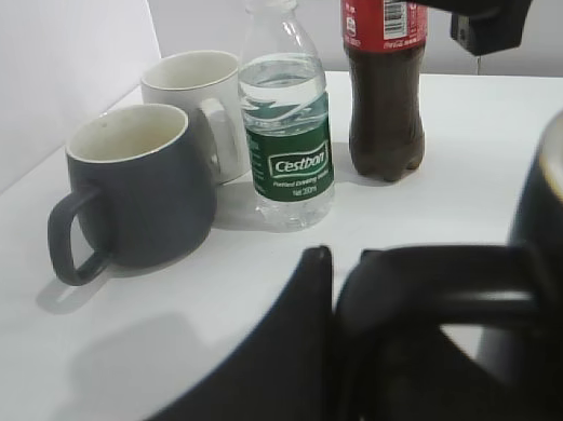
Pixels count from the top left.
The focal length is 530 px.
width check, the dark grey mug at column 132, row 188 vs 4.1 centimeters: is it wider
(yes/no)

Yes

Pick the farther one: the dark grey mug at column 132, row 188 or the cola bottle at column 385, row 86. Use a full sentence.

Between the cola bottle at column 385, row 86 and the dark grey mug at column 132, row 188, the one that lies farther from the camera is the cola bottle.

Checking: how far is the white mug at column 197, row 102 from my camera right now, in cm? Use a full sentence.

In this image, the depth of the white mug at column 197, row 102 is roughly 40.6 centimeters.

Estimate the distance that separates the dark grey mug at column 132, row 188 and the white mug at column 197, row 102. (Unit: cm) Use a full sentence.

Measured in 3D, the distance from the dark grey mug at column 132, row 188 to the white mug at column 197, row 102 is 10.0 centimeters.

